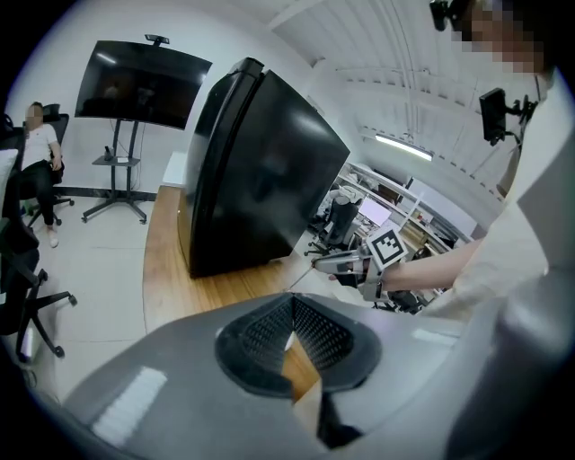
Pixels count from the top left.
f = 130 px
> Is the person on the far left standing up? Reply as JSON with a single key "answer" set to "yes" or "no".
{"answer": "no"}
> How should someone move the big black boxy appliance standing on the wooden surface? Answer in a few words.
Keep it upright, using both hands
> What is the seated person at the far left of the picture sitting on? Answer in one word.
Chair
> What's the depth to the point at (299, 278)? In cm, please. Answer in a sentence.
In this image, the depth of the point at (299, 278) is roughly 47.1cm.
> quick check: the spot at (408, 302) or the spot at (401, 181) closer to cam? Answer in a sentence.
Comparing the spot at (408, 302) and the spot at (401, 181), the smaller distance from the camera belongs to the spot at (408, 302).
